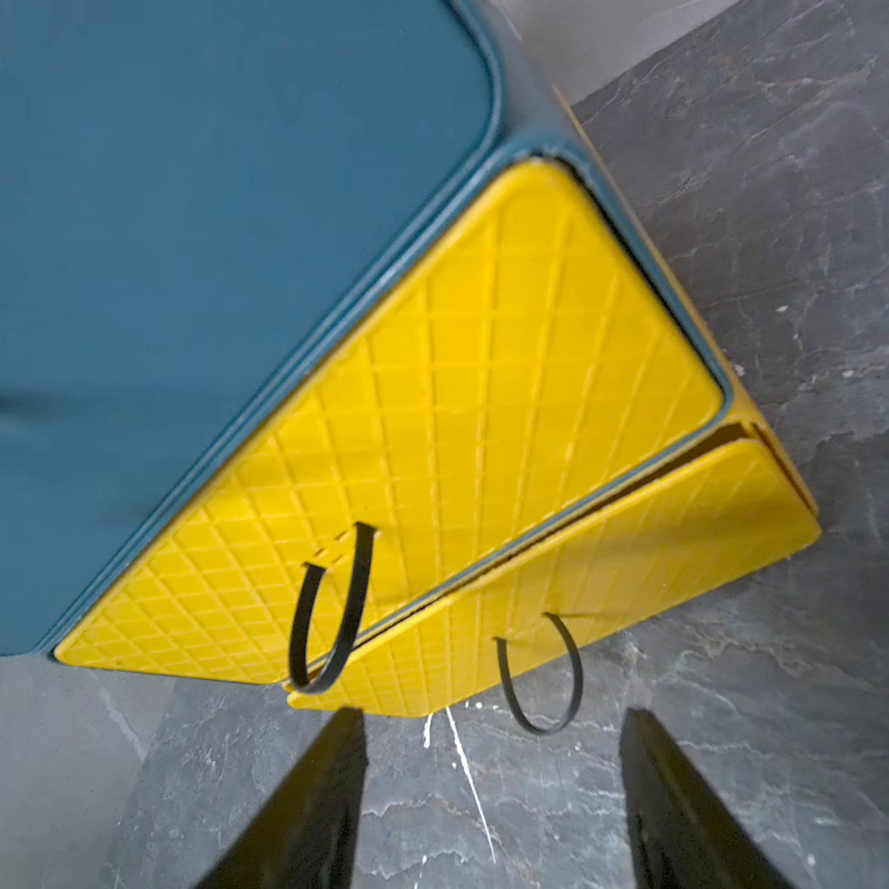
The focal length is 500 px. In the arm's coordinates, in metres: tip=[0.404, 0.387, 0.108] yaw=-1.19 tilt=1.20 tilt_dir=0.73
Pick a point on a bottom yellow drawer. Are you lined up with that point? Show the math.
Bottom yellow drawer: at (621, 553)
Where the gripper would land if lowered straight down: (715, 766)
Error right in the image ≈ 0.006 m, after correcting for the viewing angle (in raw pixels, the point is left of the landing spot)
Error up in the image ≈ 0.045 m
Image right, in the arm's axes = (cos(yaw), sin(yaw)) = (cos(-1.19), sin(-1.19)) = (0.372, -0.928)
Image up, in the arm's axes = (-sin(yaw), cos(yaw)) = (0.928, 0.372)
Move = error right × image right + error up × image up = 0.006 × (0.372, -0.928) + 0.045 × (0.928, 0.372) = (0.044, 0.011) m
New position = tip + move = (0.404, 0.387) + (0.044, 0.011) = (0.448, 0.398) m
Length of the move = √(0.044² + 0.011²) = 0.045 m
Lined up (within 0.02 m)? 0.045 ≥ 0.02, so no
